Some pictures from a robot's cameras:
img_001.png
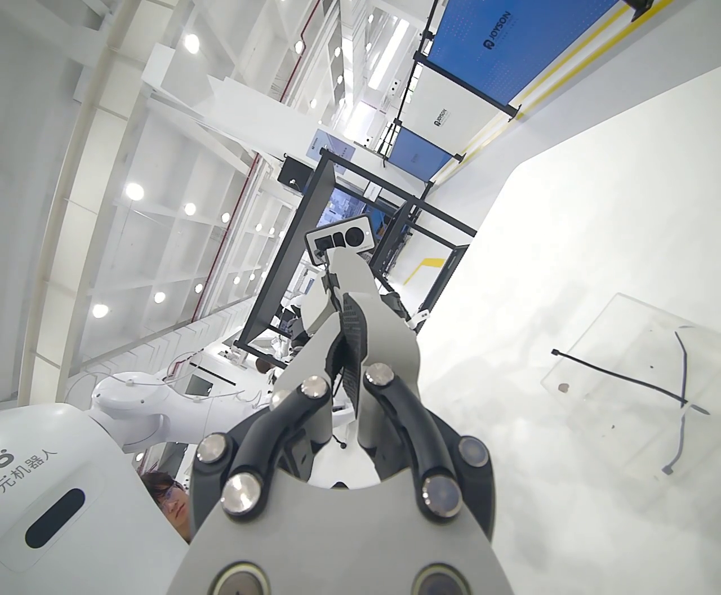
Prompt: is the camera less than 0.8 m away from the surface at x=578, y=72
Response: no

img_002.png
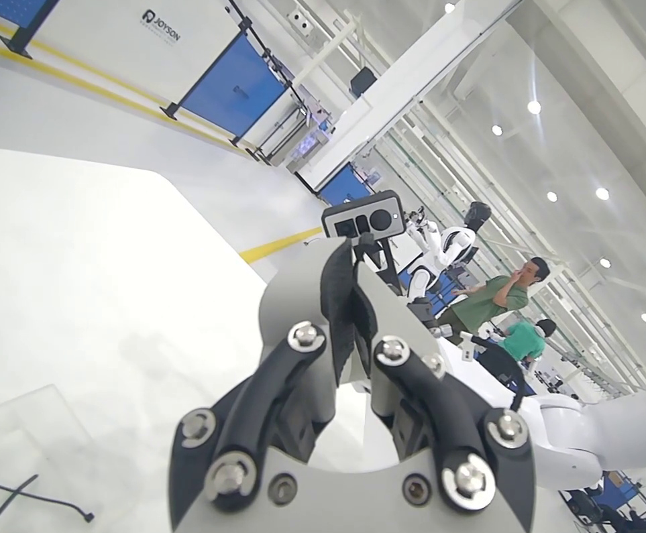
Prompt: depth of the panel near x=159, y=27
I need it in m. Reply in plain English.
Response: The picture puts the panel near x=159, y=27 at a depth of 2.269 m.

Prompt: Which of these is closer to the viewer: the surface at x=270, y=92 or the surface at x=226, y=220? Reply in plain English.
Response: Of the surface at x=270, y=92 and the surface at x=226, y=220, the shallower in depth is the surface at x=226, y=220.

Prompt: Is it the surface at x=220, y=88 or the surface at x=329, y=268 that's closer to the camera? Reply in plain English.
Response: Comparing the surface at x=220, y=88 with the surface at x=329, y=268, the nearer to the camera is the surface at x=329, y=268.

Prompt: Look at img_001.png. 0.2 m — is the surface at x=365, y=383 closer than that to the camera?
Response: yes

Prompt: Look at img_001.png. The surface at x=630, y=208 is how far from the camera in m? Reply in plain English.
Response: The camera is separated from the surface at x=630, y=208 by 0.266 m.

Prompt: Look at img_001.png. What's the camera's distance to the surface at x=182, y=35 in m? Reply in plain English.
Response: The camera is separated from the surface at x=182, y=35 by 1.994 m.

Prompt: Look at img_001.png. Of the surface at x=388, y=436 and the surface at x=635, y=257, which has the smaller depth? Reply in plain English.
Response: When the surface at x=388, y=436 and the surface at x=635, y=257 are compared by distance to the camera, the closer is the surface at x=388, y=436.

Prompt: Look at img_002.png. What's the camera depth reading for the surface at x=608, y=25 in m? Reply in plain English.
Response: The surface at x=608, y=25 lies at roughly 2.759 m from the camera.

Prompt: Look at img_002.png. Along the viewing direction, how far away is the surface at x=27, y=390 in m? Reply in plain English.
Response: Looking through the camera, the surface at x=27, y=390 is about 0.231 m away.

